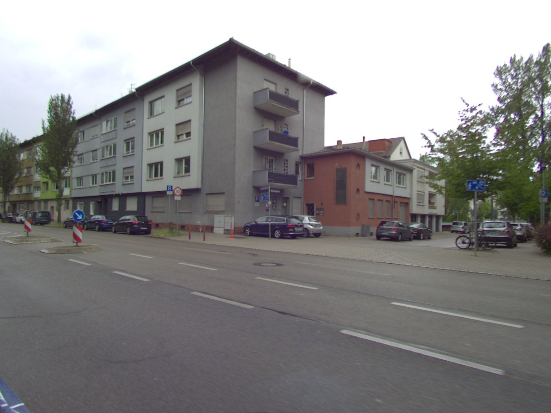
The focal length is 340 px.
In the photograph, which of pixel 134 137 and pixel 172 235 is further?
pixel 134 137

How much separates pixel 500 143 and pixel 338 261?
31.7ft

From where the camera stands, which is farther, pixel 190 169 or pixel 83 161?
pixel 83 161

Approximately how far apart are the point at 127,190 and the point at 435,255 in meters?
30.2

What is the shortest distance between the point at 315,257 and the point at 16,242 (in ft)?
43.0

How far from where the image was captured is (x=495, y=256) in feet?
47.9

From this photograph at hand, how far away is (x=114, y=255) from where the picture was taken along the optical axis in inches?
434

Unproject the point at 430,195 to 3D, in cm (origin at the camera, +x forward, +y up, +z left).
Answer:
(4605, 140, -2040)

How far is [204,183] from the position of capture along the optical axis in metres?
26.9

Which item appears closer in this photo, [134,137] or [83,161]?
[134,137]

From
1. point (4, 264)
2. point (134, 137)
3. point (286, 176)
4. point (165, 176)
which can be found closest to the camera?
point (4, 264)

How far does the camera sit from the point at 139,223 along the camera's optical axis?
995 inches

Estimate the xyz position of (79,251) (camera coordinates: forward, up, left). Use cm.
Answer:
(1184, -156, 692)

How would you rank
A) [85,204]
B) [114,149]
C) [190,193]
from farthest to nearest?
[85,204] > [114,149] > [190,193]

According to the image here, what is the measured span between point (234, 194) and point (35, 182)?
4669cm

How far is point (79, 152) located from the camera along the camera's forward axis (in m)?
43.9

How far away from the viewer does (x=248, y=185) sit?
25410mm

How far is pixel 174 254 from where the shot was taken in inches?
468

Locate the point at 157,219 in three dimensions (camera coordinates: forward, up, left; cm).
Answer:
(3139, -119, 1088)

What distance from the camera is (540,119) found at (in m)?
57.0

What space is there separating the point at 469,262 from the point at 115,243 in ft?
47.6

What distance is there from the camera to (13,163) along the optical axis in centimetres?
5190

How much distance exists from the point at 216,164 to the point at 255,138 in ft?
11.5
